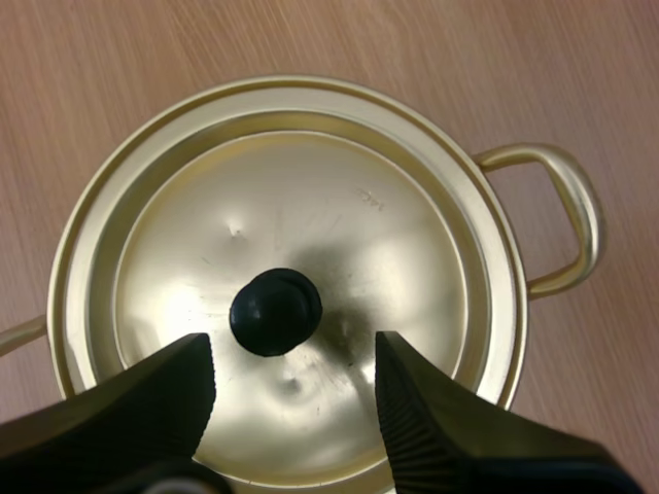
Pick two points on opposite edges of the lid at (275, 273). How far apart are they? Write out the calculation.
Actual span ≈ 17.1 cm
Edges: (99, 172), (505, 405)
Span in the image = √((505 − 99)² + (405 − 172)²) = 468 px
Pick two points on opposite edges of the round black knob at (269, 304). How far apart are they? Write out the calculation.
Actual span ≈ 2.3 cm
Edges: (253, 280), (297, 345)
Span in the image = √((297 − 253)² + (345 − 280)²) = 78 px
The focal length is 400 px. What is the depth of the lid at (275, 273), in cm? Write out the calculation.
Depth = focal length × actual span / span in the image = 400 × 17.1 / 468 = 14.6 cm
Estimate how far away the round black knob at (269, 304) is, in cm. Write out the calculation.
Depth = focal length × actual span / span in the image = 400 × 2.3 / 78 = 11.8 cm
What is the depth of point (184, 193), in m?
0.154
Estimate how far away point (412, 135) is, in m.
0.149
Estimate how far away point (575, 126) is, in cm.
21.5
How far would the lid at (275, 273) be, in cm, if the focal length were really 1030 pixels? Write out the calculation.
Depth = focal length × actual span / span in the image = 1030 × 17.1 / 468 = 37.6 cm
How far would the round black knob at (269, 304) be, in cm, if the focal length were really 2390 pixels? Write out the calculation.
Depth = focal length × actual span / span in the image = 2390 × 2.3 / 78 = 70.5 cm
